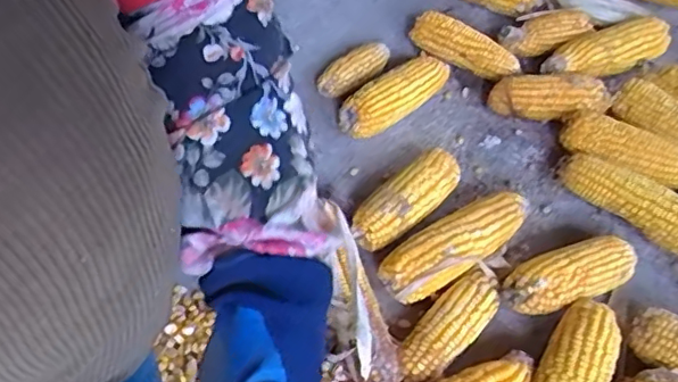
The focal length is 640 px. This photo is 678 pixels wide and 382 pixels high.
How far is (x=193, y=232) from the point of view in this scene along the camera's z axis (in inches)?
13.30

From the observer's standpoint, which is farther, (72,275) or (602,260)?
(602,260)

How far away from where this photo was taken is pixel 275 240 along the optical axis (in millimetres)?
323

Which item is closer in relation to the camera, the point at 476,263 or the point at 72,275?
the point at 72,275

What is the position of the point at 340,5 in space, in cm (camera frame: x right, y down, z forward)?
(0.2, -27.7, 95.2)

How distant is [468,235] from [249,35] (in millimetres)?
372

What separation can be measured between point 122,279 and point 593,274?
1.688 feet

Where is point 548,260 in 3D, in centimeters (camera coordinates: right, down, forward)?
(20.4, 6.8, 64.0)

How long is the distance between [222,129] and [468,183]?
46.9cm

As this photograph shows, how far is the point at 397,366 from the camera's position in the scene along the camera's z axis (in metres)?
0.580

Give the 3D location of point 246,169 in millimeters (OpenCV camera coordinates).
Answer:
(-48, -11, 328)

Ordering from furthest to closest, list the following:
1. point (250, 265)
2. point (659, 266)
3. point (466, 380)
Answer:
point (659, 266), point (466, 380), point (250, 265)

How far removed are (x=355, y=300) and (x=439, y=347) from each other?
86mm

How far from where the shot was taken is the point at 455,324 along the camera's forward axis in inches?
23.84

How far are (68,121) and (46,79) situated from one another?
1.5 cm

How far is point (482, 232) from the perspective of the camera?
0.648m

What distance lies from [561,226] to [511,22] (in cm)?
31.3

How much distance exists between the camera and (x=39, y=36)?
17.2 centimetres

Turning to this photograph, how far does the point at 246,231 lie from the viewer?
0.321 metres

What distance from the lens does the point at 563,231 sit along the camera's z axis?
2.311 feet

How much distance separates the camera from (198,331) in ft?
2.053

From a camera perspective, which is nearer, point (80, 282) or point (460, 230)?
point (80, 282)

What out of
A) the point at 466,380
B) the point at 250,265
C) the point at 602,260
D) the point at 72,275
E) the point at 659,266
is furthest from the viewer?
the point at 659,266
